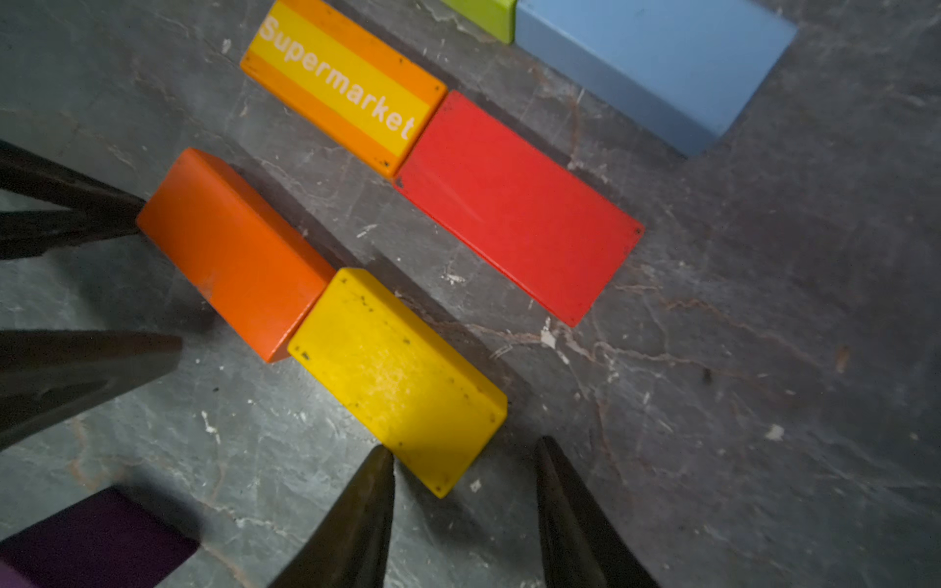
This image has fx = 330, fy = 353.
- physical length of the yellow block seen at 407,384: 5.9 centimeters.
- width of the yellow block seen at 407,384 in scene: 3.1 centimeters.
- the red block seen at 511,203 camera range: 8.4 centimeters.
